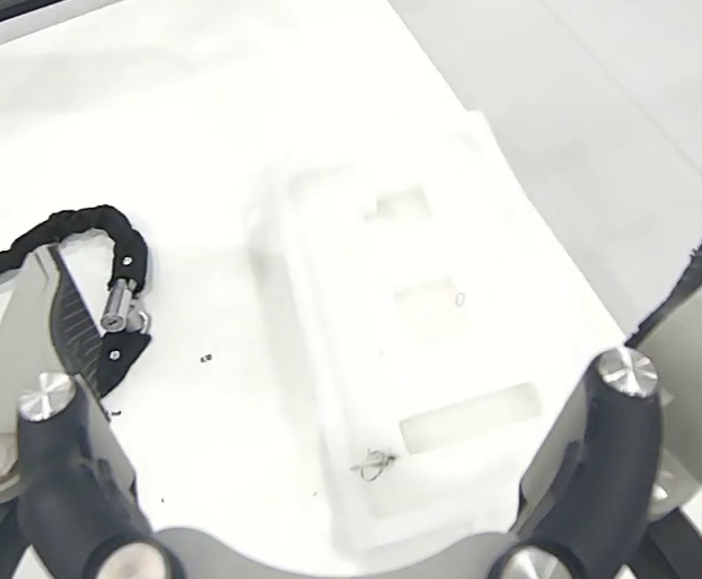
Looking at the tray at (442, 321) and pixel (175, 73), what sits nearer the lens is the tray at (442, 321).
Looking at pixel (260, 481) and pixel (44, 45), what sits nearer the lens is pixel (260, 481).
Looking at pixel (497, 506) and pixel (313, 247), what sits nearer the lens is pixel (497, 506).
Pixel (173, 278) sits 47.8 cm from the camera.
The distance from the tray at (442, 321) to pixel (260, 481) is 17.9 cm.
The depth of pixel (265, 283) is 46.9 cm.
